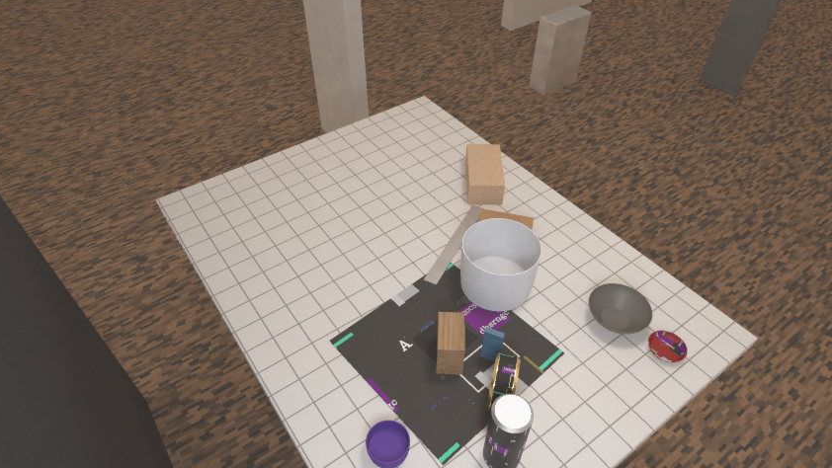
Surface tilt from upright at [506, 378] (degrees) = 69
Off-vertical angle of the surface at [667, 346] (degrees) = 90
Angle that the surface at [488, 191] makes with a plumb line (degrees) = 0
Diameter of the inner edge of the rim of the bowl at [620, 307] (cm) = 10.2
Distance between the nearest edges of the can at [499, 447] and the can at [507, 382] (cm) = 2.0
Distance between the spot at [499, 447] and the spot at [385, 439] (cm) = 17.4
